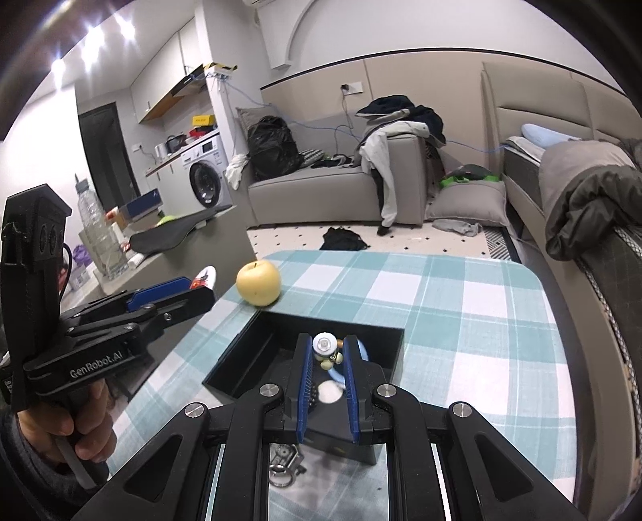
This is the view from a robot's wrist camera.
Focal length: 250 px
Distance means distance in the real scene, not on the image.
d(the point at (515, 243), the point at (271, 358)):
1.263 m
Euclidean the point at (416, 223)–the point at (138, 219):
1.674 m
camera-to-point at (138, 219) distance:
1.167 m
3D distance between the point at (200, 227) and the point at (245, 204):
1.334 m
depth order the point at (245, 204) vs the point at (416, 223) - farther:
the point at (245, 204)
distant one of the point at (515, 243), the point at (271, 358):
the point at (515, 243)
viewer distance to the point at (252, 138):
1.410 m
